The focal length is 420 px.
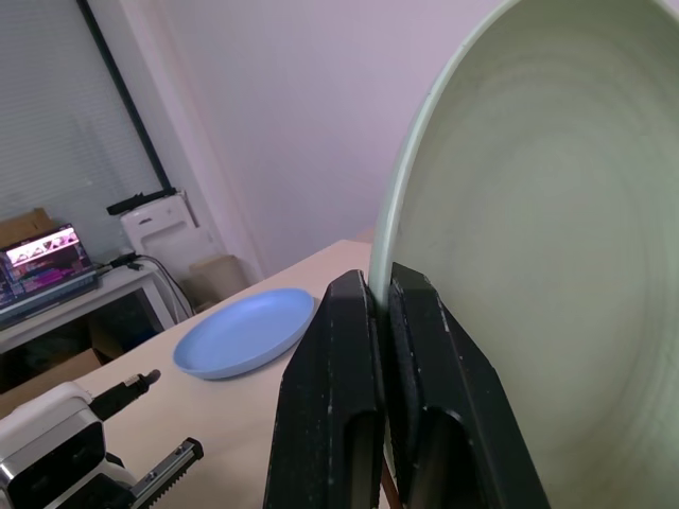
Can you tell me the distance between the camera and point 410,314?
7.2cm

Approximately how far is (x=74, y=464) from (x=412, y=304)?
201mm

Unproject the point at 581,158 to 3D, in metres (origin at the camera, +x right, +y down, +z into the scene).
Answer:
(0.086, -0.033, 0.144)

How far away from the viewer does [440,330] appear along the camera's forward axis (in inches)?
2.73

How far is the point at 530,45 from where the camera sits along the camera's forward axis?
4.65 inches

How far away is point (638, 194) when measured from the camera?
0.154 m

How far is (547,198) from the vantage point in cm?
13.5

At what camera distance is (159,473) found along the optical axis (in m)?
0.236

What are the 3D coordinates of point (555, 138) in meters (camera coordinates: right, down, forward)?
(0.073, -0.038, 0.136)

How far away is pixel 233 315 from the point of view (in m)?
0.635

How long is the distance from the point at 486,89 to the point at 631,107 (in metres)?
0.072

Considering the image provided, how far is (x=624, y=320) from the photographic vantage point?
15.3 centimetres

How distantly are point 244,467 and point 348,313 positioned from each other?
0.326 m

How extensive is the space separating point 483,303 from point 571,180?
0.191 ft

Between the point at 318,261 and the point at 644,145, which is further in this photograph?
the point at 318,261

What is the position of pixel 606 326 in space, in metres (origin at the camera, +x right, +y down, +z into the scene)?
(0.098, 0.026, 0.149)

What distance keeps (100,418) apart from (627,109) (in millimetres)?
265

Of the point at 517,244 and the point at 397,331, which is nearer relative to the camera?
the point at 397,331

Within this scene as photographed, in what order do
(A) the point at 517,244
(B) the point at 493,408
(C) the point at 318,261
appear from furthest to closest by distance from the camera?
(C) the point at 318,261
(A) the point at 517,244
(B) the point at 493,408

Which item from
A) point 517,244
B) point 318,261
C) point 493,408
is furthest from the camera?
point 318,261

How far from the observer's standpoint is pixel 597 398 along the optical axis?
148mm

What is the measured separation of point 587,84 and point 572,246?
0.054 m

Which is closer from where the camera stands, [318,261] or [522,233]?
[522,233]
